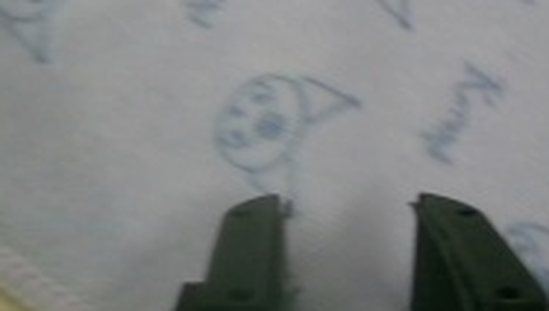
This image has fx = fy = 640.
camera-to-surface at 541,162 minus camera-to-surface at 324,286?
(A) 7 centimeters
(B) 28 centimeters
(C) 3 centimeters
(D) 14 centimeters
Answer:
(C)
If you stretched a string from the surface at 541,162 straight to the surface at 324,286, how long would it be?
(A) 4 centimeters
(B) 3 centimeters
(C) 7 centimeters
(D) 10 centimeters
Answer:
(C)
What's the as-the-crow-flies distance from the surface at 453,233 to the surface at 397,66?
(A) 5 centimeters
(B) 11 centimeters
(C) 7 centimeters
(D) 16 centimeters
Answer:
(C)
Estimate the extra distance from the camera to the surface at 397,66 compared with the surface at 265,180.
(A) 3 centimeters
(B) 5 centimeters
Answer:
(A)
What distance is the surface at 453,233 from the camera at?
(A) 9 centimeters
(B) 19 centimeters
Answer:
(A)
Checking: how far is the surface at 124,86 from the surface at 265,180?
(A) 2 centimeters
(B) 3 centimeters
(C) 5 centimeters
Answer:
(B)
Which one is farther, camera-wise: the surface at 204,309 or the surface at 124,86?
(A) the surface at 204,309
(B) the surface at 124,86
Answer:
(B)
